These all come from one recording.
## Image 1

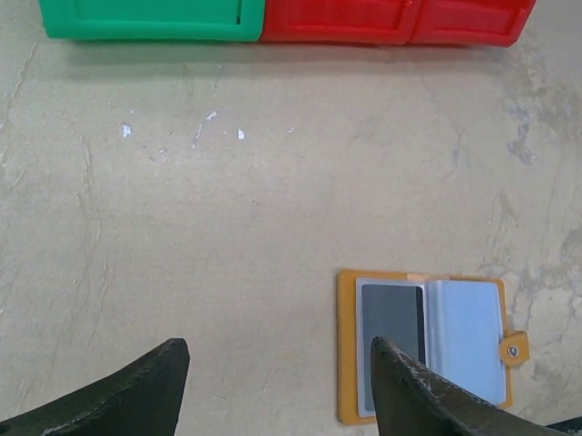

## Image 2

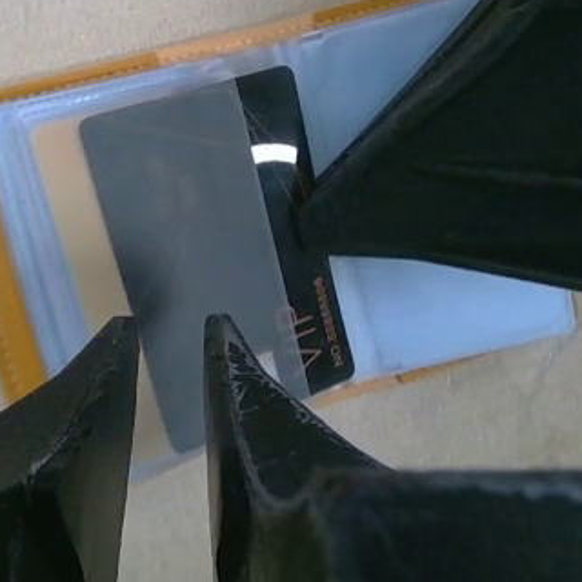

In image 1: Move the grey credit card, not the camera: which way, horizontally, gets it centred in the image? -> left
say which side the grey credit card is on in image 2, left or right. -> left
